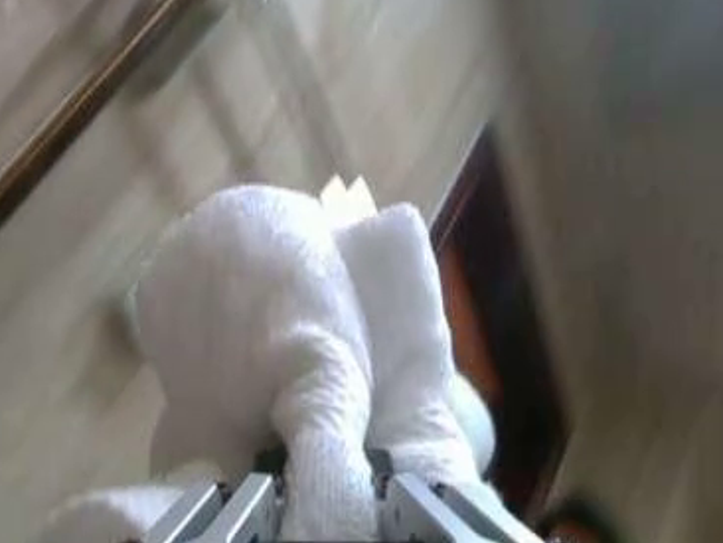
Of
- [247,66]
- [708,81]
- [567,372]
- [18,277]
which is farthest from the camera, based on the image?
[567,372]

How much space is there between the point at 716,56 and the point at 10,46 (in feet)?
3.93

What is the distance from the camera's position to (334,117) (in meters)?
1.04

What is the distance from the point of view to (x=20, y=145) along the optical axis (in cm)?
66.9

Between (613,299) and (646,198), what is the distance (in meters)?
0.28

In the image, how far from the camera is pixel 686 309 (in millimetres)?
1606

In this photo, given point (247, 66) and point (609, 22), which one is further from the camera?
point (609, 22)

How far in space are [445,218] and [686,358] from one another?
0.80 meters

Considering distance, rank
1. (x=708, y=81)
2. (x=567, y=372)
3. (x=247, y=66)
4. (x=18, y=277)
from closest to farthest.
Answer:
(x=18, y=277) → (x=247, y=66) → (x=708, y=81) → (x=567, y=372)

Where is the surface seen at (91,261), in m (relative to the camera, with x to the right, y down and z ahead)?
(-0.320, -0.009, 0.734)

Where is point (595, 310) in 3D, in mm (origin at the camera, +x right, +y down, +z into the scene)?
(620, 78, 1783)

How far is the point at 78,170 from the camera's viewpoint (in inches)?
28.19

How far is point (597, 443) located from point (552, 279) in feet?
1.07

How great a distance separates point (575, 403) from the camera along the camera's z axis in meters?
1.72

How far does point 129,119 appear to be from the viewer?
2.496ft

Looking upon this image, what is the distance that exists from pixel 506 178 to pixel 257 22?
721mm

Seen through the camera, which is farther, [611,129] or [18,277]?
[611,129]

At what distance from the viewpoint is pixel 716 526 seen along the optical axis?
1874 millimetres

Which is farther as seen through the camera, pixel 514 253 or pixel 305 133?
pixel 514 253

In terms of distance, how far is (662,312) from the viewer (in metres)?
1.65

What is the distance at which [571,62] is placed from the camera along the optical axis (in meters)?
1.42

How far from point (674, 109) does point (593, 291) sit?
1.585 ft

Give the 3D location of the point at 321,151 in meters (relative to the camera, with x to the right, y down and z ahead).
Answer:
(-0.063, -0.143, 1.012)
